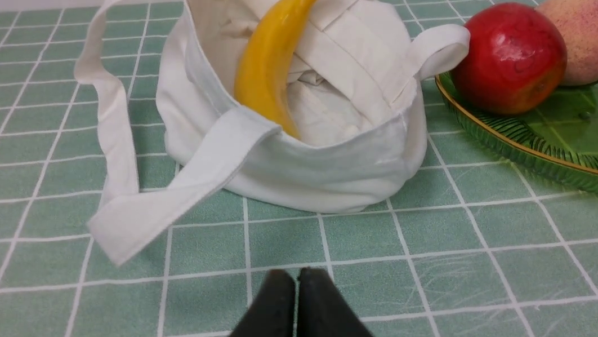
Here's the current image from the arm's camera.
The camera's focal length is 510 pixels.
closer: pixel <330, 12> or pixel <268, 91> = Pixel <268, 91>.
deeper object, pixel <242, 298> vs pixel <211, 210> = Pixel <211, 210>.
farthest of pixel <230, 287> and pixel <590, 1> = Pixel <590, 1>.
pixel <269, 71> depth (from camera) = 0.37 metres.
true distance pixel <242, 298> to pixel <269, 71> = 0.17 metres.
